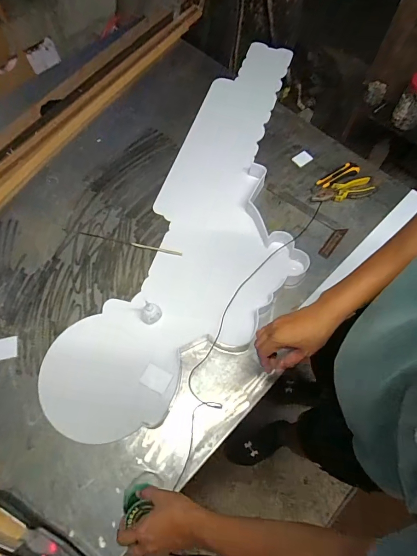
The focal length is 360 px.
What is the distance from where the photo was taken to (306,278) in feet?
2.995

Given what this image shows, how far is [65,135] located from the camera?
1.123 meters

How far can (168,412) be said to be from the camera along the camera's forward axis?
0.770m

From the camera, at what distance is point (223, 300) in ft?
2.906

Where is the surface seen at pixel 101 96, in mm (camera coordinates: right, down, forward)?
(-365, -617, 1210)

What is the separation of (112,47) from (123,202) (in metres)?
0.651

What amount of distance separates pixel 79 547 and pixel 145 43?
1.498 m

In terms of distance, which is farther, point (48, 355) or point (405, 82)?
point (405, 82)

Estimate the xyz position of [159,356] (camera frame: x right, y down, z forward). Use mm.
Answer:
(-111, 179, 815)

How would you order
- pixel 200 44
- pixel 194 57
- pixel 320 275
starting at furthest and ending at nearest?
pixel 200 44 > pixel 194 57 > pixel 320 275

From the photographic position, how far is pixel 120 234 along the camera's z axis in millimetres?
967

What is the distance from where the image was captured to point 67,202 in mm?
1014

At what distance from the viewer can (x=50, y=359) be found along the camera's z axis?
2.559 ft

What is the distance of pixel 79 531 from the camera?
2.227ft

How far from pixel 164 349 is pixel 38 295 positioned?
353mm

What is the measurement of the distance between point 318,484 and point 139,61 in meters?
1.727

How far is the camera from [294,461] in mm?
1408

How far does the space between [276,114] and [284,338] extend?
2.871 feet

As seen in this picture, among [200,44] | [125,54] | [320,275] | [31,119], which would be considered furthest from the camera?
[200,44]

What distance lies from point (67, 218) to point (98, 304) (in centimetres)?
28.3

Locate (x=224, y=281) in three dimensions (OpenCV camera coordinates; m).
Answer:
(0.041, 0.009, 0.914)

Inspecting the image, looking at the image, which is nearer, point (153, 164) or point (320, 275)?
point (320, 275)
